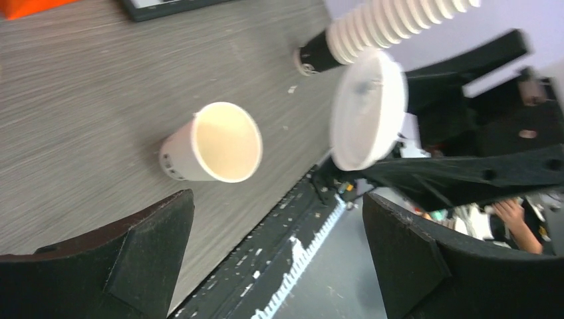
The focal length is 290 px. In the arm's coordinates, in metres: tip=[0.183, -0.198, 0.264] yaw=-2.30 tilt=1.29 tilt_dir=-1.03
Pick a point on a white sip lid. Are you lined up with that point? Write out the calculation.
White sip lid: pixel (370, 98)
Spot straight below the gripper: (121, 223)
Offset right in the picture: about 0.053 m
Offset up in the picture: about 0.065 m
Picture right, in the arm's axes = (cos(yaw), sin(yaw)) = (cos(-2.30), sin(-2.30)) = (-0.666, -0.746)
Picture up, in the arm's axes = (-sin(yaw), cos(yaw)) = (0.746, -0.666)
Move = offset right * picture right + offset up * picture up = 0.053 * (-0.666, -0.746) + 0.065 * (0.746, -0.666) = (0.013, -0.083) m
Goal = tip + move = (0.183, -0.198) + (0.013, -0.083) = (0.196, -0.281) m
Distance to move = sqrt(0.013^2 + (-0.083)^2) = 0.084 m
Lined up (within 0.02 m)? 0.084 >= 0.02, so no
